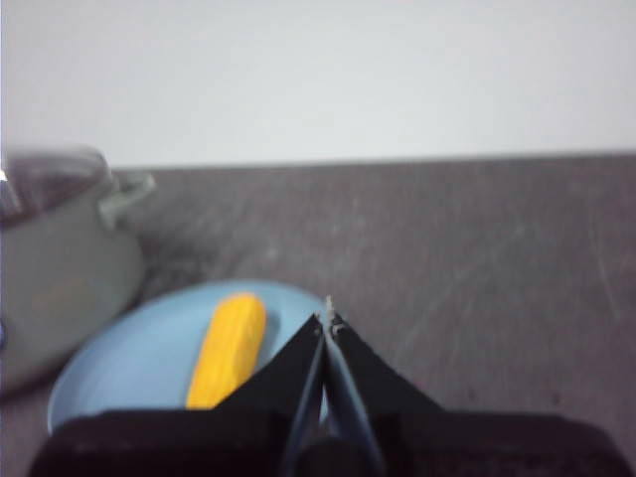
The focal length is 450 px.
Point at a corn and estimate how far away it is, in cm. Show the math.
Position in the image: (229, 352)
Opposite edges: (202, 345), (254, 362)
Apparent size = sqrt((254 - 202)^2 + (362 - 345)^2) = 55 px
Physical size ≈ 3.9 cm
Depth = focal length * physical size / apparent size = 450 * 3.9 / 55 = 31.9 cm
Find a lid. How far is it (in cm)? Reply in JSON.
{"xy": [38, 179], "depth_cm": 43.9}
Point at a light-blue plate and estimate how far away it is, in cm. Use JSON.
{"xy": [137, 365], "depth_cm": 34.8}
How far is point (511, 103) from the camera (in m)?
0.696
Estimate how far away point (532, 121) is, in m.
0.703
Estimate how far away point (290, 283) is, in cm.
44.7
